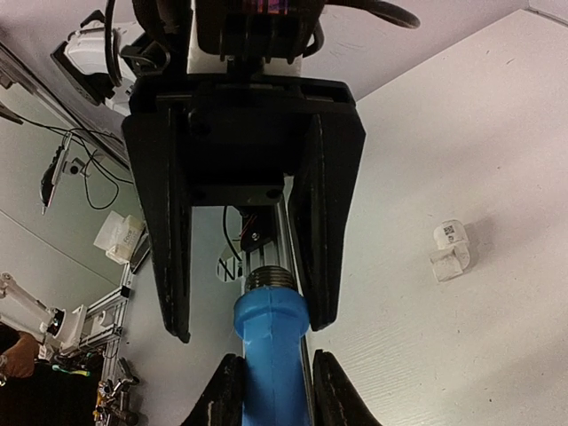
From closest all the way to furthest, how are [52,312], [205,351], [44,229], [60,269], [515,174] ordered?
[515,174] < [205,351] < [52,312] < [44,229] < [60,269]

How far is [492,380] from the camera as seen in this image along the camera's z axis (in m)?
0.213

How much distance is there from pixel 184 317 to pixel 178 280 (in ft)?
0.043

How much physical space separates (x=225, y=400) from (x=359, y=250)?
364 mm

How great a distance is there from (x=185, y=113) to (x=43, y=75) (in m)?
0.695

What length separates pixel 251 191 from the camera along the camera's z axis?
153mm

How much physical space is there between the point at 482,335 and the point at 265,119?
29.5 centimetres

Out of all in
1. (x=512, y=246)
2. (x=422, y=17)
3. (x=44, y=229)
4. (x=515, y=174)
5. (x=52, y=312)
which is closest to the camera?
(x=512, y=246)

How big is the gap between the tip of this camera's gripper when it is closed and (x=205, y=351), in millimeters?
422

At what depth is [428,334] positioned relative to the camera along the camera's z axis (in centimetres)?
28.4

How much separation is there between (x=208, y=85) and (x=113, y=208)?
0.882 meters

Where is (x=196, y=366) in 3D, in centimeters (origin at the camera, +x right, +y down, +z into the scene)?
(-13.4, 25.3, 44.9)

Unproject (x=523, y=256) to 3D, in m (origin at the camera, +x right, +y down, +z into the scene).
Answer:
(0.267, 0.047, 0.256)

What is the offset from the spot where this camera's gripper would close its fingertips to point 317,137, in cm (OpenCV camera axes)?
(1.3, -8.0, 2.0)

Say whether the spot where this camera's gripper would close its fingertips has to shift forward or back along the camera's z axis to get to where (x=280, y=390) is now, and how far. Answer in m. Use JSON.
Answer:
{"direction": "back", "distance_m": 0.021}

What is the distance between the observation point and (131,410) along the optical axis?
0.475 metres

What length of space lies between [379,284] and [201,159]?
11.64 inches

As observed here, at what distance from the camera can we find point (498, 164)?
331 mm

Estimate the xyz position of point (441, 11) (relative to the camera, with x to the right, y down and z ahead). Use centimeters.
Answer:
(34.8, -42.8, 48.8)

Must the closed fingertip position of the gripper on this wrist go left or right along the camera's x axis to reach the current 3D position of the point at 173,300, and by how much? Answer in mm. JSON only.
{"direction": "left", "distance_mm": 36}

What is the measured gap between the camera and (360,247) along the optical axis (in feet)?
1.341

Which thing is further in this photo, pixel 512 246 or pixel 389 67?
pixel 389 67

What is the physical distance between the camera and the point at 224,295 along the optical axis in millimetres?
511

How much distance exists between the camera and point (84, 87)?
1.120ft

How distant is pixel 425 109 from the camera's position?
0.476 metres

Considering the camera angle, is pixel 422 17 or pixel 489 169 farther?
pixel 422 17

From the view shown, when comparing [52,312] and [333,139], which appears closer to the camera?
[333,139]
